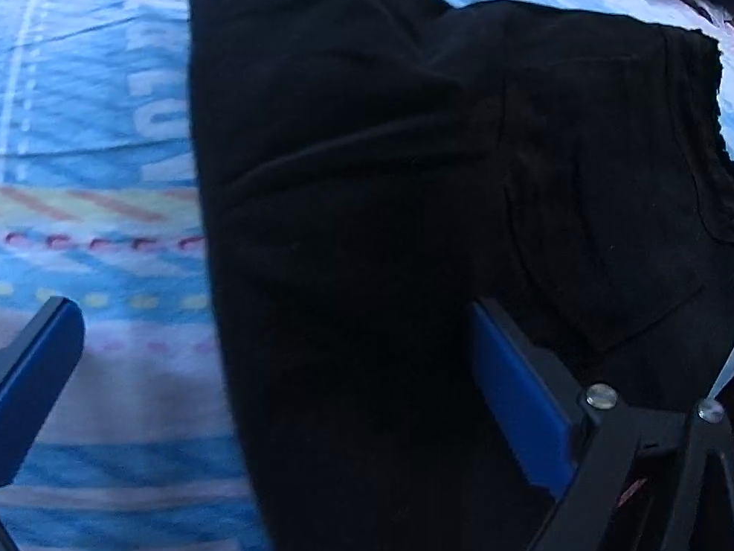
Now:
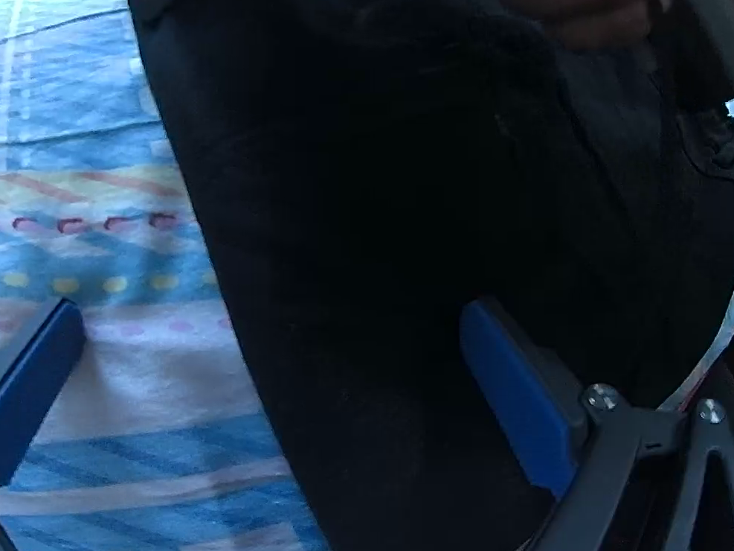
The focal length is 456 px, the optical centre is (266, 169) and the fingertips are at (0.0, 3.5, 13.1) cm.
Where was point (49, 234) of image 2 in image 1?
[38, 248]
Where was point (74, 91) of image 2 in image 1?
[74, 106]
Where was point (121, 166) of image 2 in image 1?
[111, 187]
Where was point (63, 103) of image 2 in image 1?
[62, 118]
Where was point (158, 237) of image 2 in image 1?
[139, 261]
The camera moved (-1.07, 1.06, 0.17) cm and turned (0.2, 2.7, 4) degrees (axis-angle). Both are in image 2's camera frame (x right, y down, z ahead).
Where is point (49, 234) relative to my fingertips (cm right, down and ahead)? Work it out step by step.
Match in image 1: (38, 248)
Lens distortion: too large to triangulate
Depth by eye ≈ 11.6 cm
Right of the camera ≈ -6.1 cm
Down from the camera ≈ 1.8 cm
From the fingertips = (right, down, depth) − fingertips = (-6.1, 1.8, 11.6) − (0.0, 3.5, 13.1) = (-6.1, -1.7, -1.5) cm
Between the fingers? no
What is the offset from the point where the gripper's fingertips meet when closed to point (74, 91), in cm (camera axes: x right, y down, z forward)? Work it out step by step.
Match in image 1: (74, 106)
Lens distortion: noticeable, but triangulation still works here
With the camera's turn undone = (74, 106) rotated by (-0.2, -2.7, -4) degrees = (44, 121)
Parallax in x = 44 − 74 = -30 px
Pixels from centre = 44 − 266 = -222 px
Depth = (focal length × move right − pixels from centre × move ahead) / parallax = (456 × (-1.07) − (-222) × 0.17) / (-30) = (-487.92 − (-37.74)) / (-30) = -450.18 / (-30) = 15.0 cm
Right of the camera ≈ -6.8 cm
Down from the camera ≈ -2.7 cm
From the fingertips = (right, down, depth) − fingertips = (-6.8, -2.7, 15.0) − (0.0, 3.5, 13.1) = (-6.8, -6.2, 1.9) cm
Between the fingers? no
